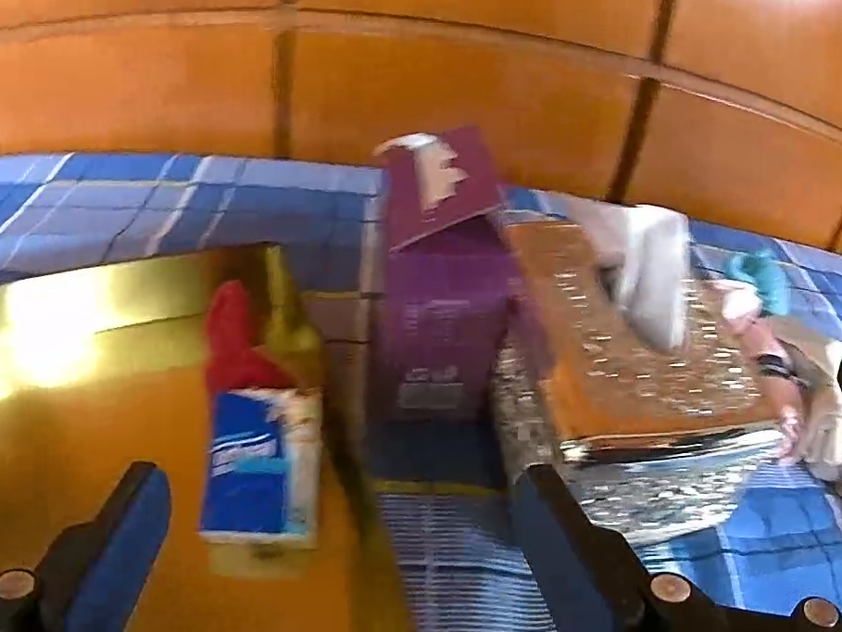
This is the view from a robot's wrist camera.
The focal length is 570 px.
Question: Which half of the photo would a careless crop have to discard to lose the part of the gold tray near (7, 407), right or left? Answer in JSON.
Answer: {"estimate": "left"}

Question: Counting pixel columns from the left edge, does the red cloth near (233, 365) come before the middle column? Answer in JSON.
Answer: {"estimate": "yes"}

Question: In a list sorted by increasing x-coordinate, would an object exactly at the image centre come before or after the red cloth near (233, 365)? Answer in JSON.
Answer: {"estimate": "after"}

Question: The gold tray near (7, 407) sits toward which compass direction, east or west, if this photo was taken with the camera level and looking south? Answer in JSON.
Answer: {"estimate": "east"}

